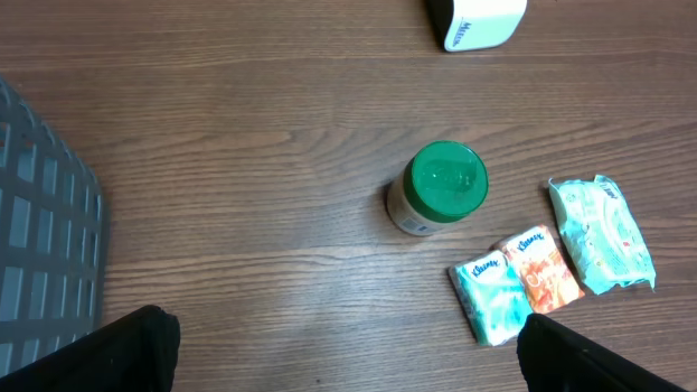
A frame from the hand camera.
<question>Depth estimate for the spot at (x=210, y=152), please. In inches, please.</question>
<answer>14.1</answer>
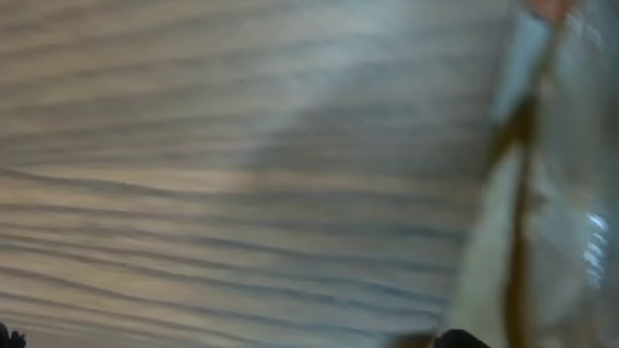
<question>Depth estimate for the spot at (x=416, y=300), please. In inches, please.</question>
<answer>6.4</answer>
